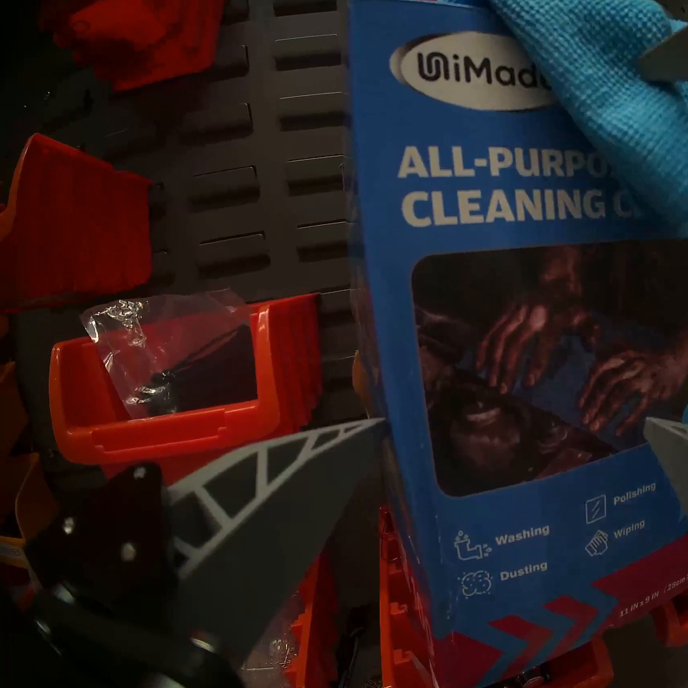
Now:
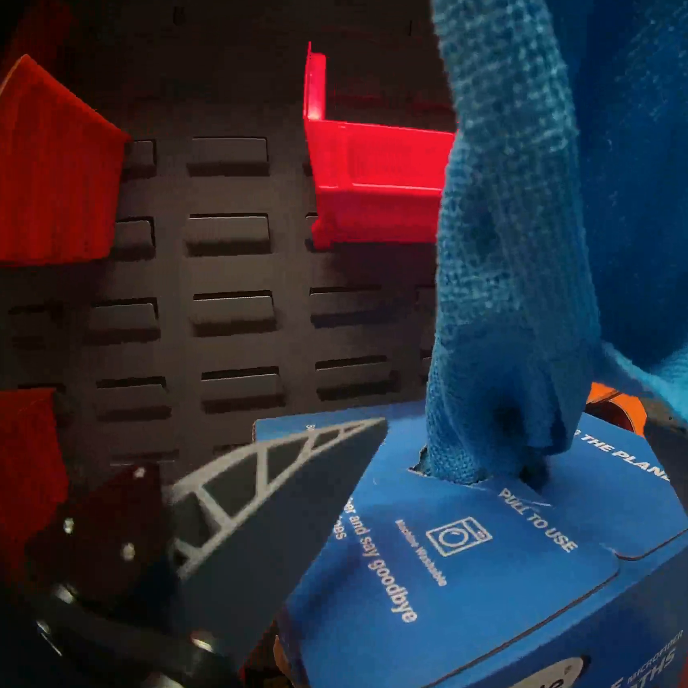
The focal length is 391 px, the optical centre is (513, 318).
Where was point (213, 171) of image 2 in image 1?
[293, 10]
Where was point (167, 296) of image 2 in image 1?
[258, 100]
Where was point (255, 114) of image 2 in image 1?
out of view
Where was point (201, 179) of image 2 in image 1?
[285, 16]
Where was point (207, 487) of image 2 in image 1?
on the gripper
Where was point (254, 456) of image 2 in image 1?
on the gripper
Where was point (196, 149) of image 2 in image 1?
out of view
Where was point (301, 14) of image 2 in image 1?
out of view
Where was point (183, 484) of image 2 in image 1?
on the gripper
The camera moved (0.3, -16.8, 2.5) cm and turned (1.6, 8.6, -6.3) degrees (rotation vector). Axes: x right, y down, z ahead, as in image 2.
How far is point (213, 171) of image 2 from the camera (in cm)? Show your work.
In image 1: (293, 10)
Lens distortion: too large to triangulate
Depth by eye ≈ 22.1 cm
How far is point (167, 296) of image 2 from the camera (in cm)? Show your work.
In image 1: (258, 100)
Lens distortion: too large to triangulate
Depth by eye ≈ 21.4 cm
